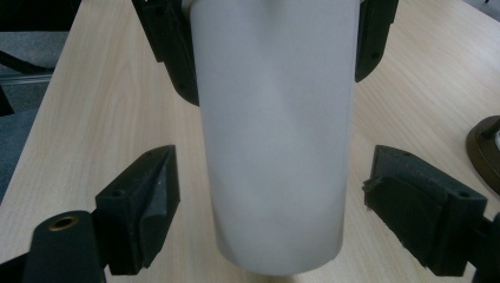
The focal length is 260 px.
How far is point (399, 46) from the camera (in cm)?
31.7
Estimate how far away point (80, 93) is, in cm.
22.4
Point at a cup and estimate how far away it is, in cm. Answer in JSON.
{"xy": [274, 135], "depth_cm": 7.1}
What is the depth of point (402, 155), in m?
0.074
